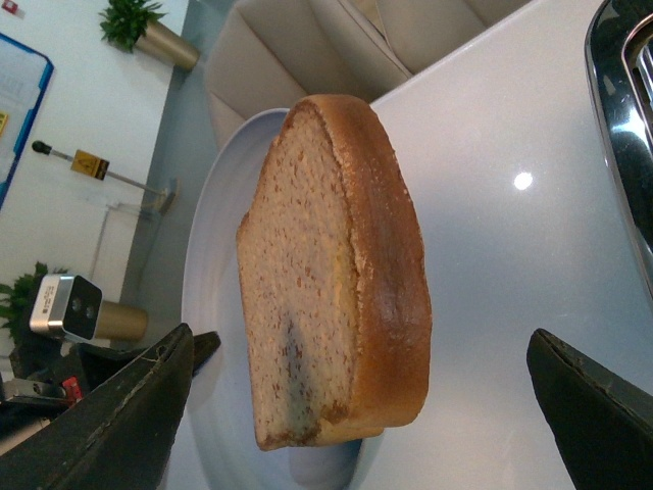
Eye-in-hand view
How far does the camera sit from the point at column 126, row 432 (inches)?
around 2.8 inches

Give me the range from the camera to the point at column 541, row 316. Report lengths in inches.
around 14.4 inches

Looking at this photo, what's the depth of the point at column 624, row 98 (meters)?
around 0.185 meters

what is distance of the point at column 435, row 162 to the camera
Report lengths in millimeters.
around 510 millimeters

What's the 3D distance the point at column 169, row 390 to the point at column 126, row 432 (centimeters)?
around 1.5 centimeters

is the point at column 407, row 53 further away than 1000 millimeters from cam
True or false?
false

